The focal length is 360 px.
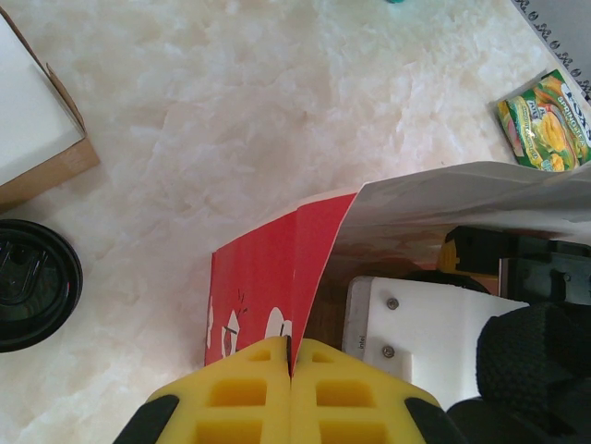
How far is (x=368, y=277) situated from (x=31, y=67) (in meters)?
0.277

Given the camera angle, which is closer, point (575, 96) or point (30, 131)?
point (30, 131)

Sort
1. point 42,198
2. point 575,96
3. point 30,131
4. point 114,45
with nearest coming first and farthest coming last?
point 30,131, point 42,198, point 114,45, point 575,96

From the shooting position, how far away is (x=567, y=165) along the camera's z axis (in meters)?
0.462

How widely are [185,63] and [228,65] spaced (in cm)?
4.1

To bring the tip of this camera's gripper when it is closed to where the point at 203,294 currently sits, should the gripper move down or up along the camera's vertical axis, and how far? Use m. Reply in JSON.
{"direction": "down", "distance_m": 0.026}

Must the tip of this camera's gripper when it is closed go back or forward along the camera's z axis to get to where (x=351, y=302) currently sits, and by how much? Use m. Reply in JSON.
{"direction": "forward", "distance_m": 0.075}

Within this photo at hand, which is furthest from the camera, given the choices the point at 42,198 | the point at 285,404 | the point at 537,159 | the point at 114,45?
the point at 537,159

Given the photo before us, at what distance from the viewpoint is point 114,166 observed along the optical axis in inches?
12.08

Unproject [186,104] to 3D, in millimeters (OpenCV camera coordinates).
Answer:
(-95, -112, 335)

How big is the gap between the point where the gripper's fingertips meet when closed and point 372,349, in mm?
73

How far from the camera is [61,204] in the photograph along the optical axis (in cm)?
28.9

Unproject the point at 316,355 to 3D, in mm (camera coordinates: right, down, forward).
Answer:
(6, 29, 82)

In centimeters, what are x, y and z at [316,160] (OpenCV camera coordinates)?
(2.7, -6.6, 37.2)

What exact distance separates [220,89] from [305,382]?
329 millimetres

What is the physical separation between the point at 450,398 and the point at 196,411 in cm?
12.2

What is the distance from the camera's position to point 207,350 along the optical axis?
0.290 m

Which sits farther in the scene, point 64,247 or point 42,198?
point 42,198

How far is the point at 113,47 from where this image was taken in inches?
12.57

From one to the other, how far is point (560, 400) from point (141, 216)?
301 mm

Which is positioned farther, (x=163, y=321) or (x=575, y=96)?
(x=575, y=96)

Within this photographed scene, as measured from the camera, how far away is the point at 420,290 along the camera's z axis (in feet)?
0.507

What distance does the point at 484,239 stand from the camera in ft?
0.634

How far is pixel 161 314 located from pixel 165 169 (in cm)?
12.4

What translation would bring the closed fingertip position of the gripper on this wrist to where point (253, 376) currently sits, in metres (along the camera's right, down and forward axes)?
(-0.008, -0.004, -0.022)

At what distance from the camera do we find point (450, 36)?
0.462 metres

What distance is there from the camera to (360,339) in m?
0.160
